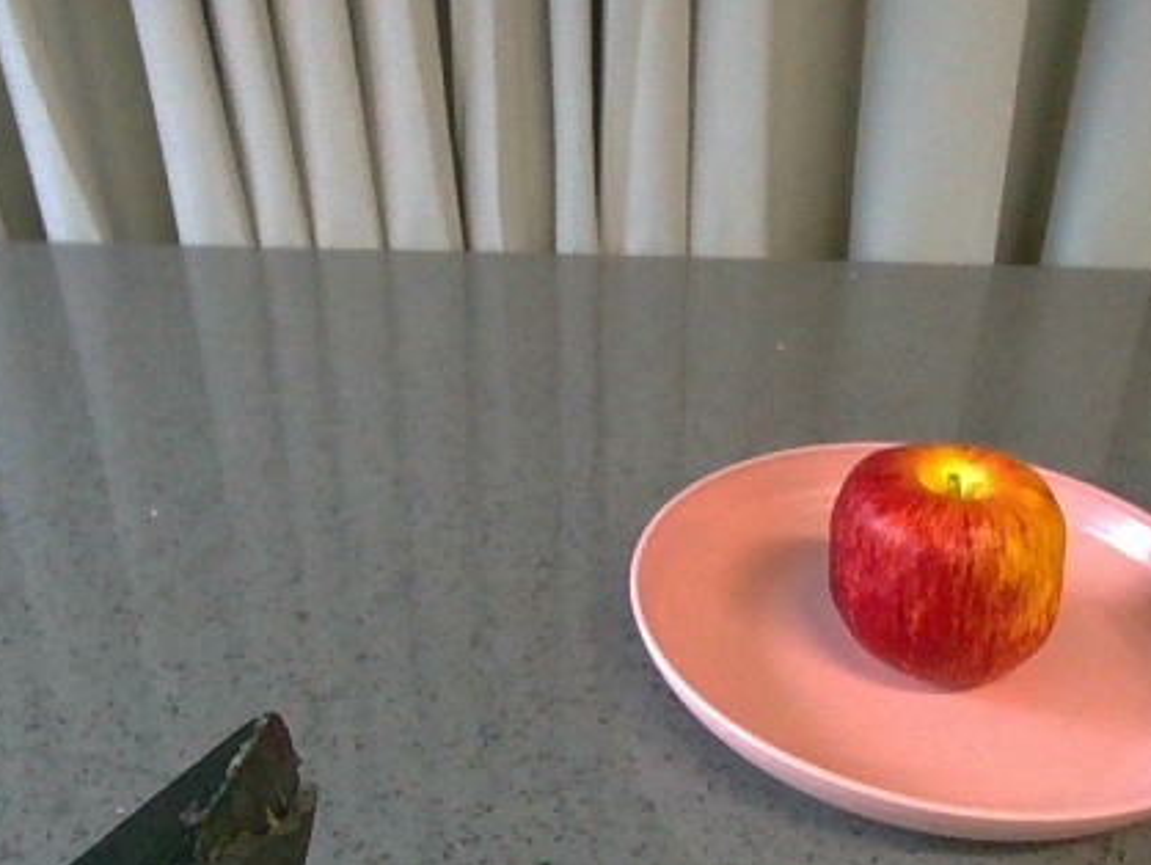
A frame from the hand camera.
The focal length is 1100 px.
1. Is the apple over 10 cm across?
no
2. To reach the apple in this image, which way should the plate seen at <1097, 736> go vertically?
up
